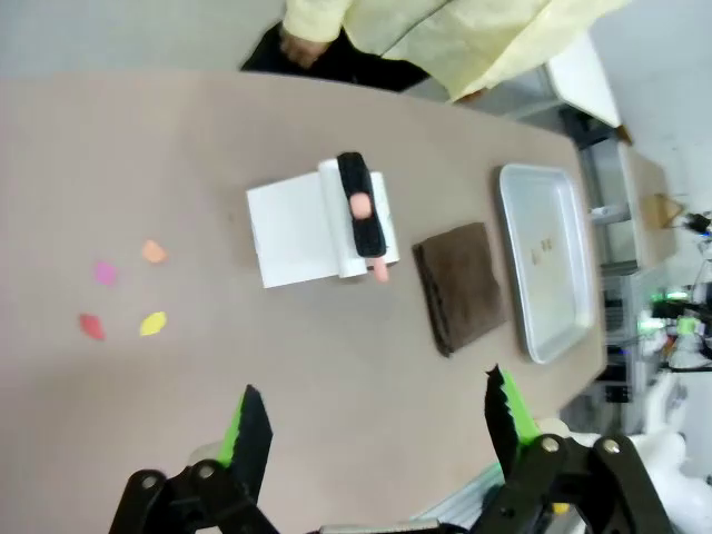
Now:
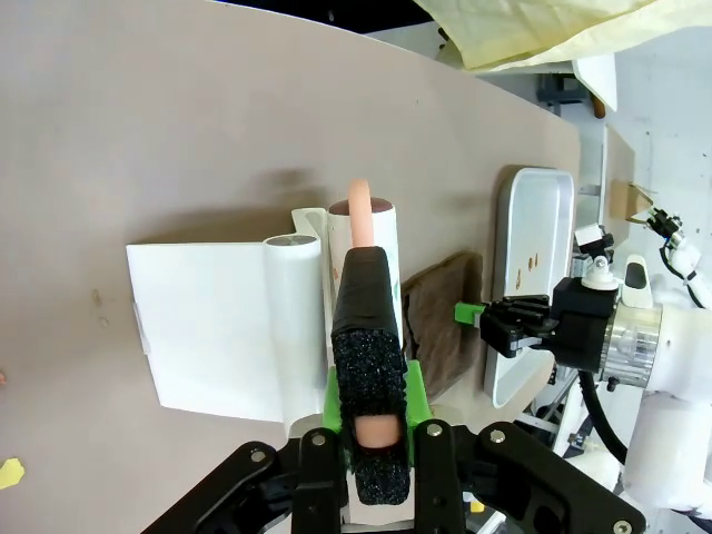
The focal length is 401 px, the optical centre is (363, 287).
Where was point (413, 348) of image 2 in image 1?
[434, 288]
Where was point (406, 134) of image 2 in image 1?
[405, 143]
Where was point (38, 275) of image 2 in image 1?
[198, 201]
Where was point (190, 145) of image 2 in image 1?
[277, 146]
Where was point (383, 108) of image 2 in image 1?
[385, 128]
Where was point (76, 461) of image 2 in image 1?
[205, 318]
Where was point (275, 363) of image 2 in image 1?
[329, 231]
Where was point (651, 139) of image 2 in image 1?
[679, 154]
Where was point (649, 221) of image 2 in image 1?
[684, 225]
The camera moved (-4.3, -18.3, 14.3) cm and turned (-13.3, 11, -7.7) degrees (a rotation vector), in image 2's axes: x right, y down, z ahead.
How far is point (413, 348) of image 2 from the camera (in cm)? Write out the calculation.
In image 1: (434, 288)
Lens distortion: small
Corrected for the turn = (434, 288) rotated by (13.3, -11, 7.7) degrees = (363, 198)
Disparity in y = 198 - 348 = -150 px
Pixels from centre = 198 - 287 = -89 px
Depth = (focal length * move down - pixels from centre * move ahead) / disparity = (401 * (-18.3) - (-89) * 14.3) / (-150) = (-7338.3 - (-1272.7)) / (-150) = -6065.6 / (-150) = 40.4 cm
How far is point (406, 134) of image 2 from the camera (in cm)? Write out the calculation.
In image 1: (405, 143)
Lens distortion: too large to triangulate
Depth ~ 34.4 cm
